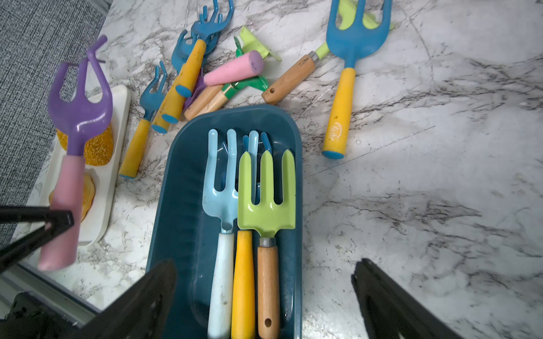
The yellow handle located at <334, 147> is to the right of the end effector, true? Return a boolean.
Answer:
true
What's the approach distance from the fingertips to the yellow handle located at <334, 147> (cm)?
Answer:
13.5
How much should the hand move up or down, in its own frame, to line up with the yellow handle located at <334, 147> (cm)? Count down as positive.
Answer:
-0.9
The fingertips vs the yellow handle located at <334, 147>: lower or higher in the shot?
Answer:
lower
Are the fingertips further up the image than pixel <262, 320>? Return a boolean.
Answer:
true
